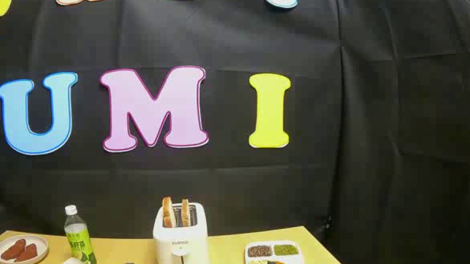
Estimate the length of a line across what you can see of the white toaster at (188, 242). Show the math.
True size ≈ 10.8 cm
Edges: (155, 246), (207, 241)
Apparent size = √((207 − 155)² + (246 − 241)²) = 52 px
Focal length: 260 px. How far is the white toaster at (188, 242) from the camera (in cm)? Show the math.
Depth = focal length × true size / apparent size = 260 × 10.8 / 52 = 54.0 cm
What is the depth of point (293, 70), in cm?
88.4
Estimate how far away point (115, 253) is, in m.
0.70
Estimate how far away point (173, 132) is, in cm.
82.1
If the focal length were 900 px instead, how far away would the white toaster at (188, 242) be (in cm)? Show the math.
Depth = focal length × true size / apparent size = 900 × 10.8 / 52 = 186.9 cm
